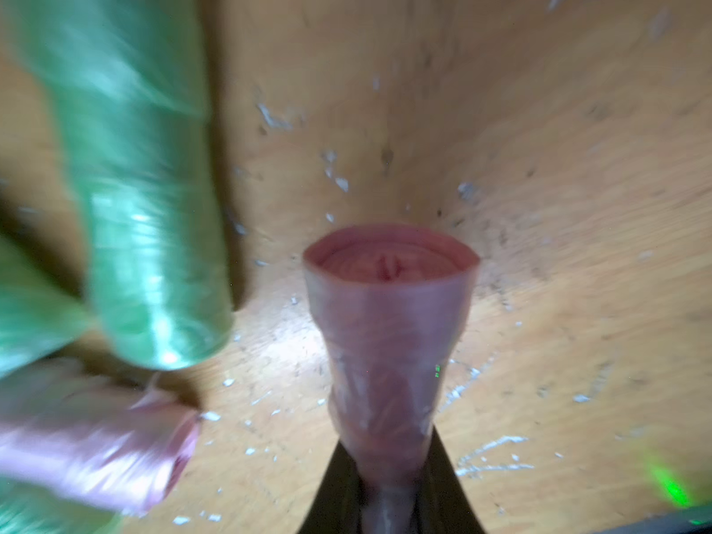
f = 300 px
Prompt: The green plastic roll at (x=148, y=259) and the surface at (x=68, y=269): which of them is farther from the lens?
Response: the surface at (x=68, y=269)

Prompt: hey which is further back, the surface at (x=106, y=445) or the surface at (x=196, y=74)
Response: the surface at (x=106, y=445)

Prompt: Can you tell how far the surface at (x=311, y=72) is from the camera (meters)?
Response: approx. 0.099 m

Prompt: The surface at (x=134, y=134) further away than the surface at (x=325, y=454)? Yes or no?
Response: no

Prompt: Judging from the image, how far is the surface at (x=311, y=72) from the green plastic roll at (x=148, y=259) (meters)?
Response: approx. 0.073 m

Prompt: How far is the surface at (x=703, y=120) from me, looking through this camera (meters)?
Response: approx. 0.093 m

